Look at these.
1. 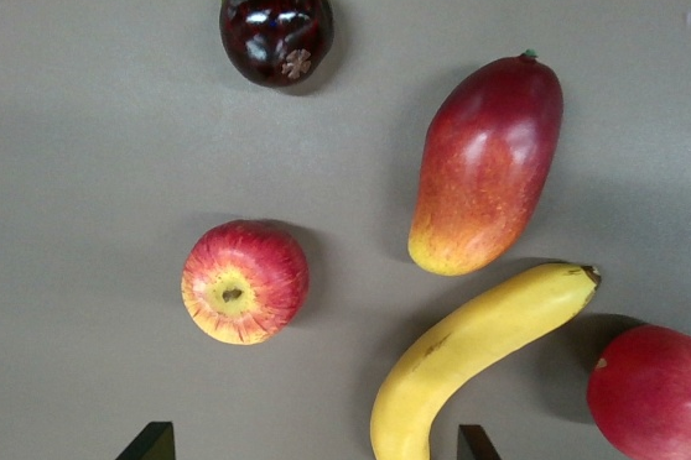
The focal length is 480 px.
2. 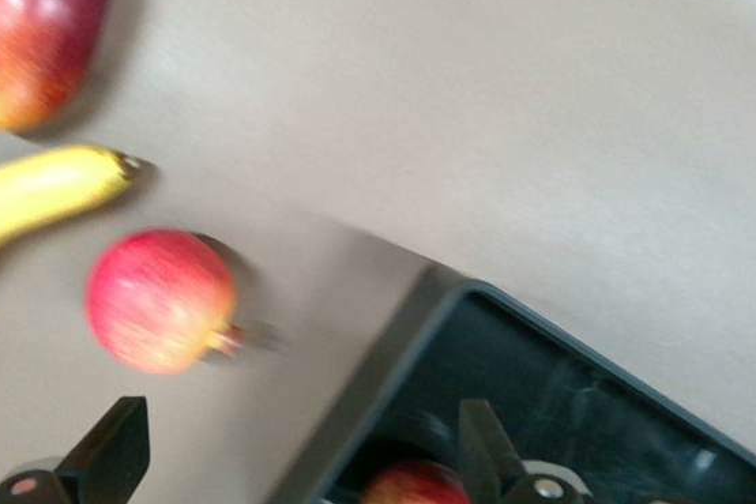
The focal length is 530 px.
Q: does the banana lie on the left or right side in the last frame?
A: Left
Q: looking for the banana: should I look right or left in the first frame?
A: Right
